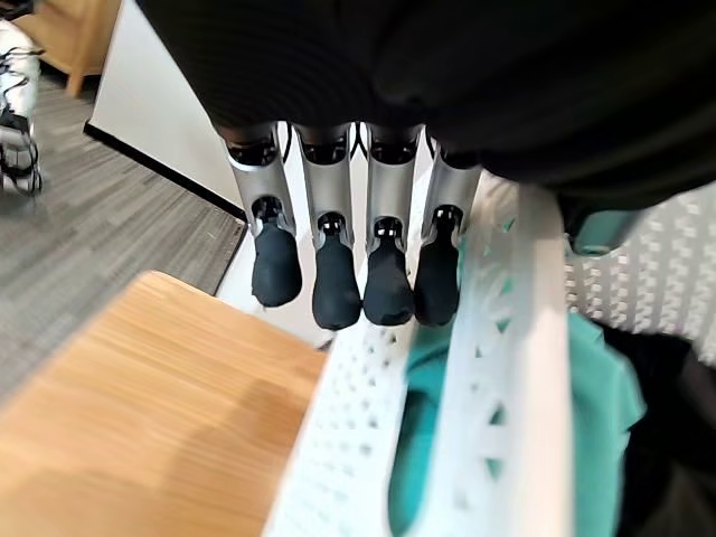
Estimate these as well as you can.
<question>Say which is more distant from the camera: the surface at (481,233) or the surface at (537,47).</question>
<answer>The surface at (481,233)</answer>
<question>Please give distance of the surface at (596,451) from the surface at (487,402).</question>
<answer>Roughly 3.6 centimetres</answer>
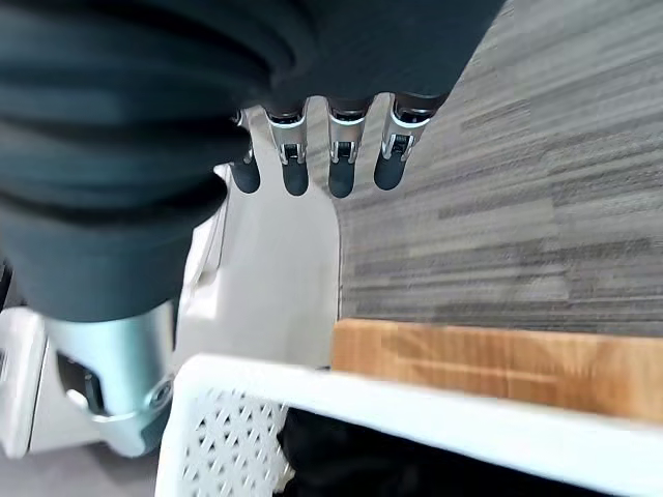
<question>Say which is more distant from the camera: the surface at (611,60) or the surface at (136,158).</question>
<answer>The surface at (611,60)</answer>
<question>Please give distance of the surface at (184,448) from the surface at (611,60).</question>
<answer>Roughly 79.5 centimetres</answer>
